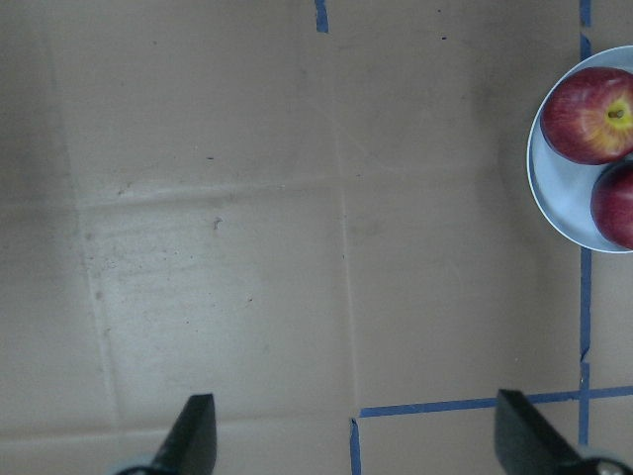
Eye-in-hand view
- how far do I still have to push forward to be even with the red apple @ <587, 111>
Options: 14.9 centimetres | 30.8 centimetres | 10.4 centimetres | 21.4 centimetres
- 21.4 centimetres
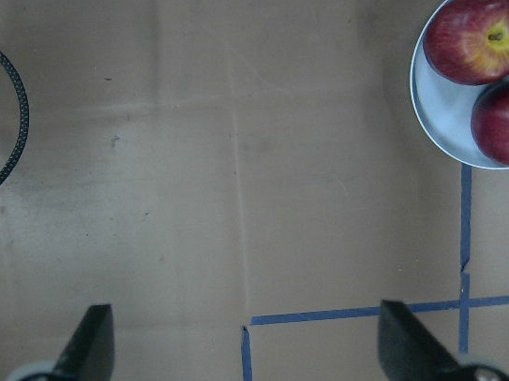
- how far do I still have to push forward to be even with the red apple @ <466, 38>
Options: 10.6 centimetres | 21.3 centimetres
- 21.3 centimetres
